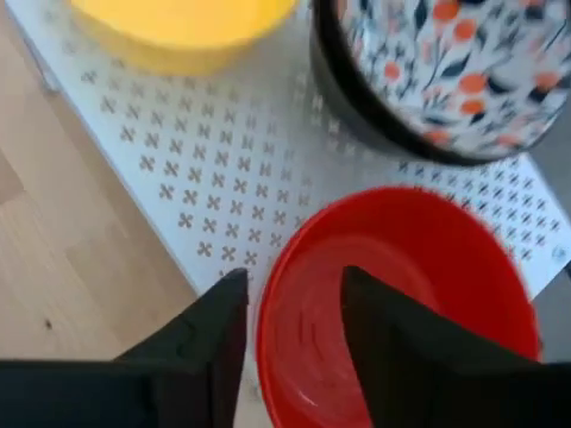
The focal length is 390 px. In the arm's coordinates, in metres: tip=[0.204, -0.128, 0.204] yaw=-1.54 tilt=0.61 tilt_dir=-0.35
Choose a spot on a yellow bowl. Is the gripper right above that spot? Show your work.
Yellow bowl: pixel (174, 24)
Going straight down, the gripper lands at: (202, 291)
Offset right in the picture ≈ -0.035 m
Offset up in the picture ≈ 0.093 m
Picture right, in the arm's axes = (cos(yaw), sin(yaw)) = (cos(-1.54), sin(-1.54)) = (0.031, -1.000)
Picture up, in the arm's axes = (-sin(yaw), cos(yaw)) = (1.000, 0.031)
Move = offset right × picture right + offset up × picture up = -0.035 × (0.031, -1.000) + 0.093 × (1.000, 0.031) = (0.092, 0.038) m
Target = tip + move = (0.204, -0.128) + (0.092, 0.038) = (0.296, -0.090) m
Distance to move = √(0.092² + 0.038²) = 0.100 m
Lined up (within 0.02 m)? 0.100 ≥ 0.02, so no
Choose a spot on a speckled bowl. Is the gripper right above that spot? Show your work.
Speckled bowl: pixel (447, 65)
Going straight down, the gripper lands at: (202, 291)
Offset right in the picture ≈ 0.105 m
Offset up in the picture ≈ 0.113 m
Picture right, in the arm's axes = (cos(yaw), sin(yaw)) = (cos(-1.54), sin(-1.54)) = (0.031, -1.000)
Picture up, in the arm's axes = (-sin(yaw), cos(yaw)) = (1.000, 0.031)
Move = offset right × picture right + offset up × picture up = 0.105 × (0.031, -1.000) + 0.113 × (1.000, 0.031) = (0.116, -0.101) m
Target = tip + move = (0.204, -0.128) + (0.116, -0.101) = (0.320, -0.229) m
Distance to move = √(0.116² + (-0.101)²) = 0.154 m
Lined up (within 0.02 m)? 0.154 ≥ 0.02, so no
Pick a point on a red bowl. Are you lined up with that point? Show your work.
Red bowl: pixel (421, 256)
Going straight down, the gripper lands at: (202, 291)
Offset right in the picture ≈ 0.089 m
Offset up in the picture ≈ 0.015 m
Picture right, in the arm's axes = (cos(yaw), sin(yaw)) = (cos(-1.54), sin(-1.54)) = (0.031, -1.000)
Picture up, in the arm's axes = (-sin(yaw), cos(yaw)) = (1.000, 0.031)
Move = offset right × picture right + offset up × picture up = 0.089 × (0.031, -1.000) + 0.015 × (1.000, 0.031) = (0.018, -0.089) m
Target = tip + move = (0.204, -0.128) + (0.018, -0.089) = (0.222, -0.217) m
Distance to move = √(0.018² + (-0.089)²) = 0.091 m
Lined up (within 0.02 m)? 0.091 ≥ 0.02, so no
